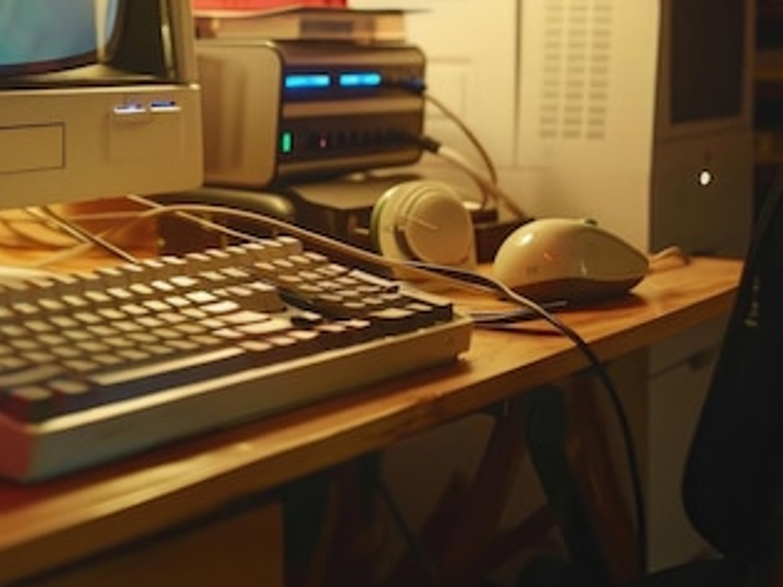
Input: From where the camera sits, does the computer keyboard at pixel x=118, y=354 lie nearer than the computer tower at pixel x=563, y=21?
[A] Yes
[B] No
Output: [A] Yes
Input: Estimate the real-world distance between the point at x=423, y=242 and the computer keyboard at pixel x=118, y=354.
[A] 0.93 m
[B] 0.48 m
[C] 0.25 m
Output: [B] 0.48 m
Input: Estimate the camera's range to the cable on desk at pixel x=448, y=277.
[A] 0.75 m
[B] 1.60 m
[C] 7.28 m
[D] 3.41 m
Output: [B] 1.60 m
